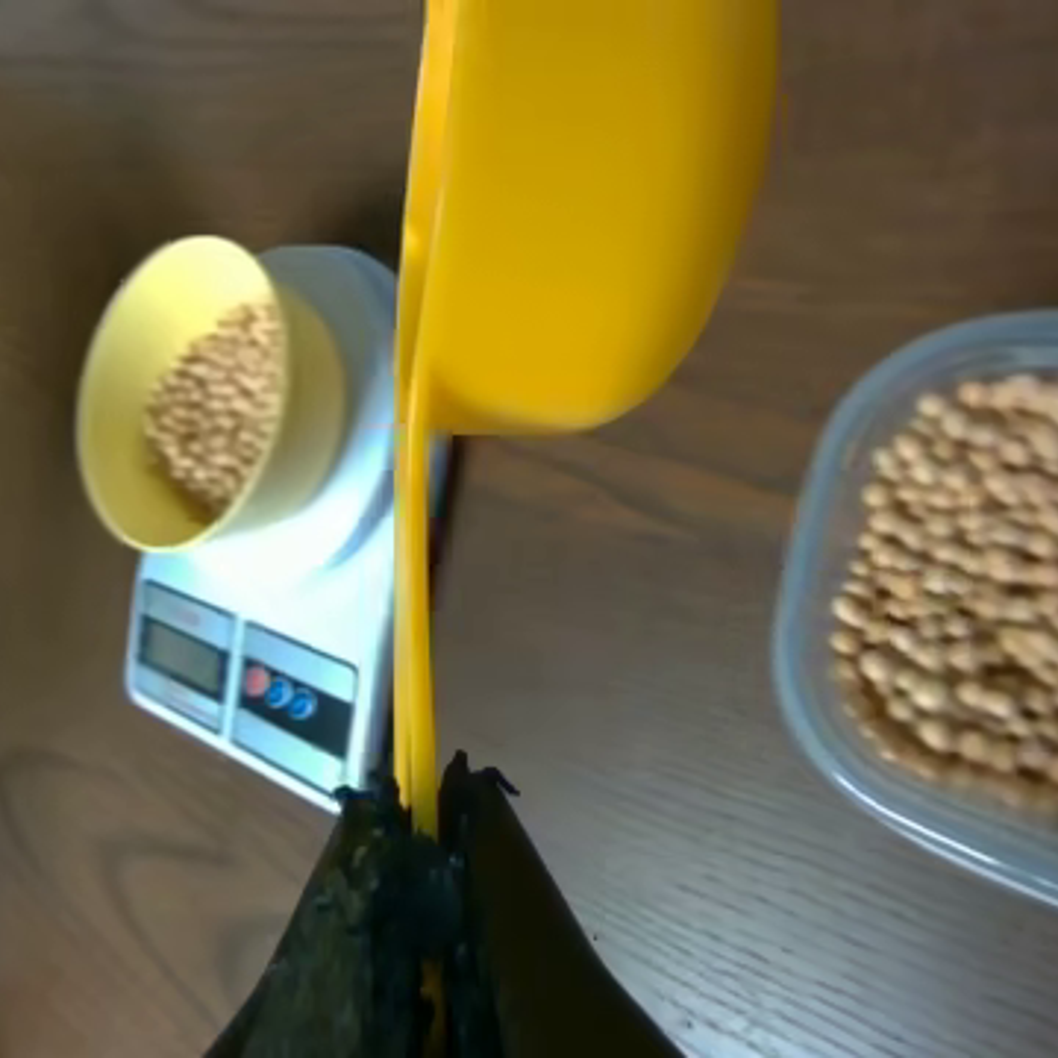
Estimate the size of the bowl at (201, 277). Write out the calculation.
Real size ≈ 11.6 cm
Edge pixels: (210, 236), (210, 539)
Size in the image = 539 - 236 = 303 px
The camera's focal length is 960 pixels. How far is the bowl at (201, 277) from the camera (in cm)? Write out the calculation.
Distance = focal length × real size / size in the image = 960 × 11.6 / 303 = 36.8 cm
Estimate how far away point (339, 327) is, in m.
0.365
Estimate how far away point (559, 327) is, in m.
0.097
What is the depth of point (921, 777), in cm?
21.2
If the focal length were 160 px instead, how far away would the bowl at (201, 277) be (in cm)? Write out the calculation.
Distance = focal length × real size / size in the image = 160 × 11.6 / 303 = 6.1 cm
